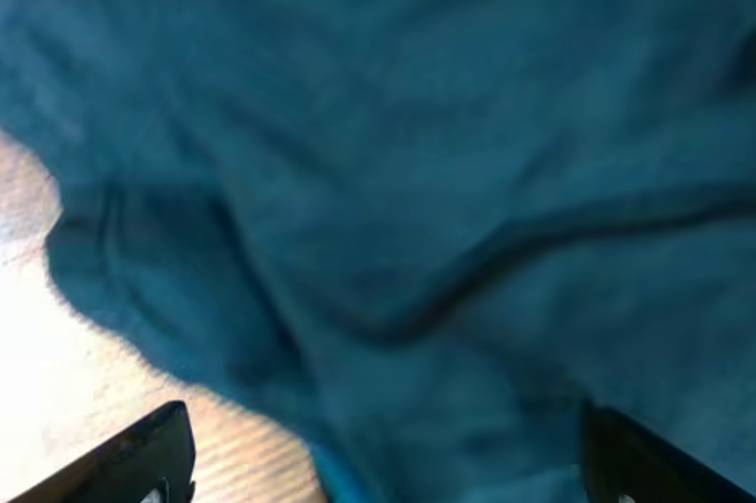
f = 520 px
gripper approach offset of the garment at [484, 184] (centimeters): 2.5
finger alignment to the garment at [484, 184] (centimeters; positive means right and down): [1.7, -3.8]
